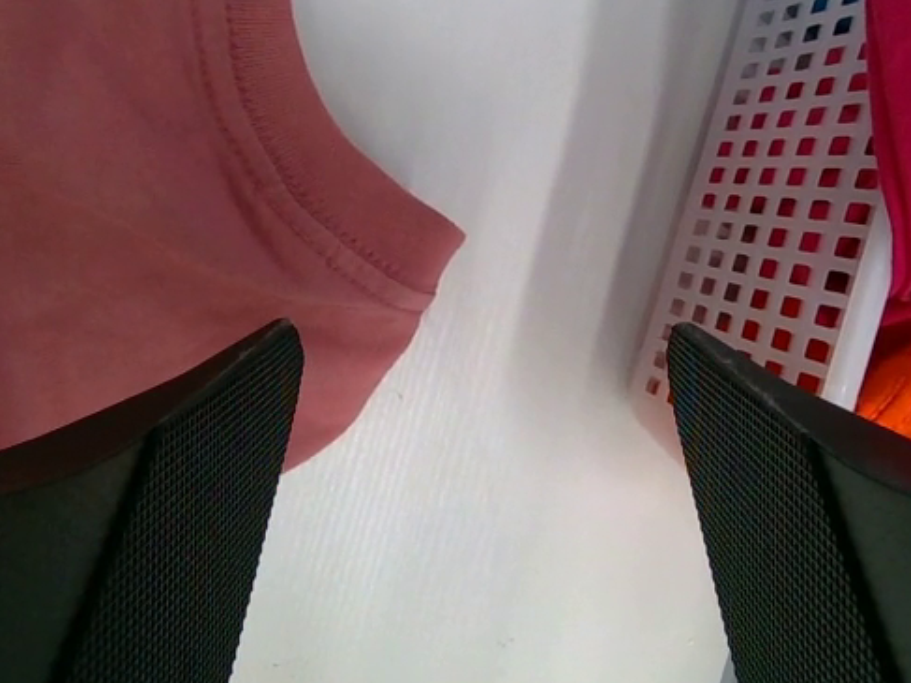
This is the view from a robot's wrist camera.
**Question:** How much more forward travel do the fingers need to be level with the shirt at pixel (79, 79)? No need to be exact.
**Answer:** Roughly 6 centimeters.

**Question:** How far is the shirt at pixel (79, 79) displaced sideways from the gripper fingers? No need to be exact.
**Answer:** Around 10 centimeters left.

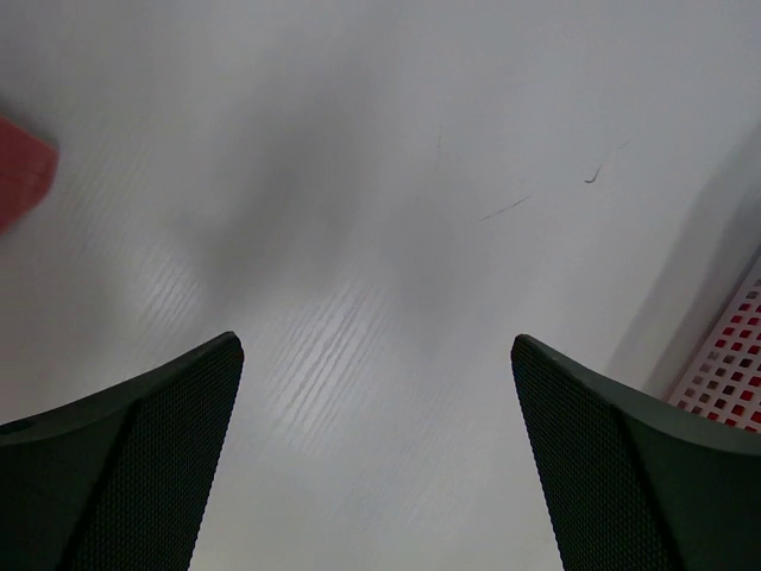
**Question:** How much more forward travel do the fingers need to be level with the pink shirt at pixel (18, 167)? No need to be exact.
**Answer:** Roughly 8 centimeters.

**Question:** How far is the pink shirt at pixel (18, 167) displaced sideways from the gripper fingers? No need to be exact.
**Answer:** Around 15 centimeters left.

